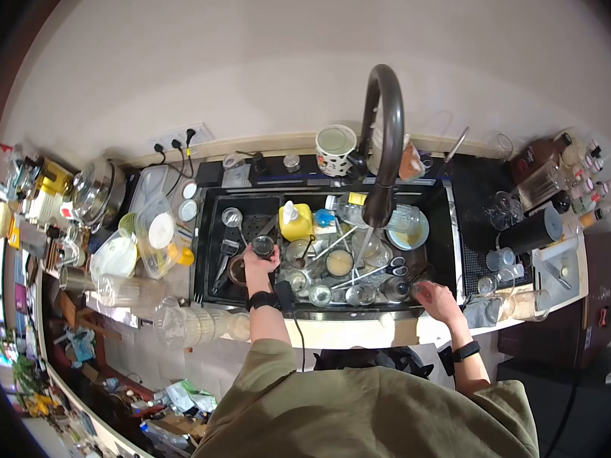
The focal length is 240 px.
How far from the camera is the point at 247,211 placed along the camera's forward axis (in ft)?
2.42

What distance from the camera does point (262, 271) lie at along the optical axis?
1.696 ft

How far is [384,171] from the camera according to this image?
0.926 ft

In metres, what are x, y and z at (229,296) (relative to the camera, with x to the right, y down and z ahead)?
(-0.224, 0.197, 0.645)

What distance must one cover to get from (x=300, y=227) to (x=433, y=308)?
37.5 cm

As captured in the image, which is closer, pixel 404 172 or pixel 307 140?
pixel 404 172

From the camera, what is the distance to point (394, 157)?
26.2 cm

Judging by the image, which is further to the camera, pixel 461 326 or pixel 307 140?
pixel 307 140

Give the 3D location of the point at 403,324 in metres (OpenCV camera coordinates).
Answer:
(0.238, 0.240, 0.510)

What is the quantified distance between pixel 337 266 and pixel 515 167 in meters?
0.69

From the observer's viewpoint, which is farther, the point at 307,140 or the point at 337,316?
the point at 307,140

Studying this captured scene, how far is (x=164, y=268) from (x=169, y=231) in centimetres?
10.2

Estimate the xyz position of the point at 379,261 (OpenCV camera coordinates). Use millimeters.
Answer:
(242, 109, 739)

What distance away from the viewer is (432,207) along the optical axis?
64.9cm

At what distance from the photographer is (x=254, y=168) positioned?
0.62 meters

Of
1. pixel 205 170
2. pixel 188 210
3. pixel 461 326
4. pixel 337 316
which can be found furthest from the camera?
pixel 205 170

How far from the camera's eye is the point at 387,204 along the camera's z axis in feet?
1.11

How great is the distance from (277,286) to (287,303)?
4.0 cm

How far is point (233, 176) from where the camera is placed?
635 millimetres

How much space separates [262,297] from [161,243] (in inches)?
11.83

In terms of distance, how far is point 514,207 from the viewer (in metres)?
0.44

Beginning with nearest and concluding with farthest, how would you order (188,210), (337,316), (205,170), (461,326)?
(461,326)
(337,316)
(188,210)
(205,170)

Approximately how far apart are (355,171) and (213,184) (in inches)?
15.38
